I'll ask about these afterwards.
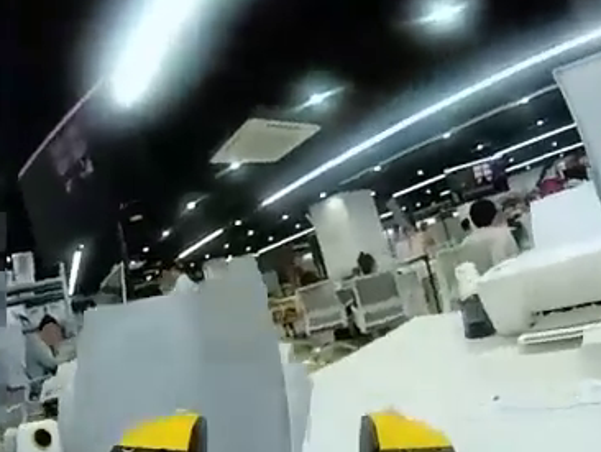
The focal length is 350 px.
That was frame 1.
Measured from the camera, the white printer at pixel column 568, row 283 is 0.53 m away.
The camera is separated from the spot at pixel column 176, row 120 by 3.07 m.
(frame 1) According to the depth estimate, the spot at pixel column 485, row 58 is 3.17 m from the camera.
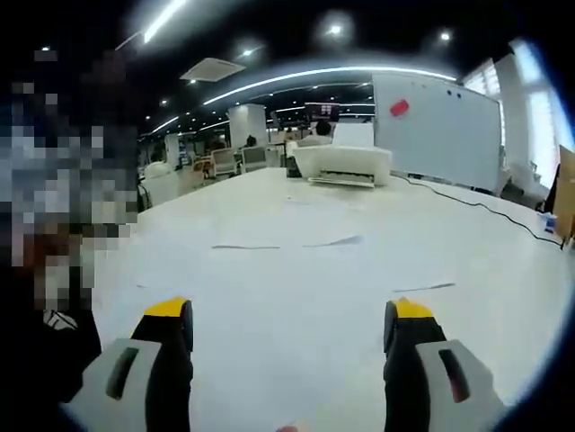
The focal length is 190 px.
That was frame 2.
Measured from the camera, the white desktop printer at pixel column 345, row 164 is 0.75 m away.
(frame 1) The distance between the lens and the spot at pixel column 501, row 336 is 0.65 m.
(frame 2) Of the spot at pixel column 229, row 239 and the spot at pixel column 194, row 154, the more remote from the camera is the spot at pixel column 194, row 154.
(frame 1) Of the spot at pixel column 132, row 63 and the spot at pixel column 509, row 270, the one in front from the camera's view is the spot at pixel column 509, row 270.
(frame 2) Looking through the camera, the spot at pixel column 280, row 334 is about 0.17 m away.
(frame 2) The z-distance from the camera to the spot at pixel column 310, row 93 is 4.80 m.
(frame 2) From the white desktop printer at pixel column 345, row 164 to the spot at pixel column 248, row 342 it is 0.74 m.
